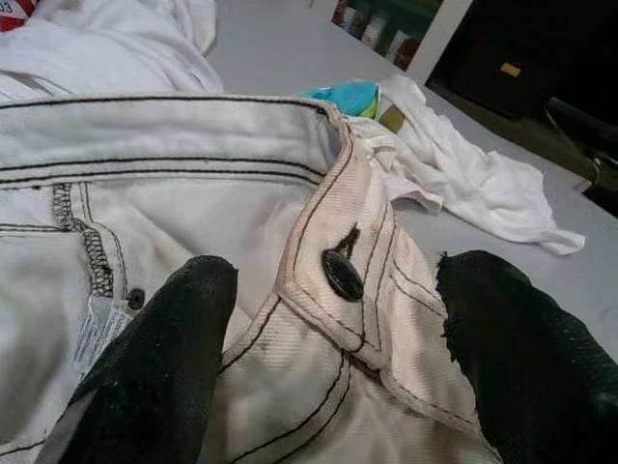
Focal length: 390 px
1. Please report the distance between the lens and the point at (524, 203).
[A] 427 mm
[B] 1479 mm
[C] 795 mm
A
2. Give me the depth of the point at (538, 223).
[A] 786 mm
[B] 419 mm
B
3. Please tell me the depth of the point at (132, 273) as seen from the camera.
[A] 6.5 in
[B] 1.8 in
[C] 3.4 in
A
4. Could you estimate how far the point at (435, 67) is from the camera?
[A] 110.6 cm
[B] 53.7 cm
A
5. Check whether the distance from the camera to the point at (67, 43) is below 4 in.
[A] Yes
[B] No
B
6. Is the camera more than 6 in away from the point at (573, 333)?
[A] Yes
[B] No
B
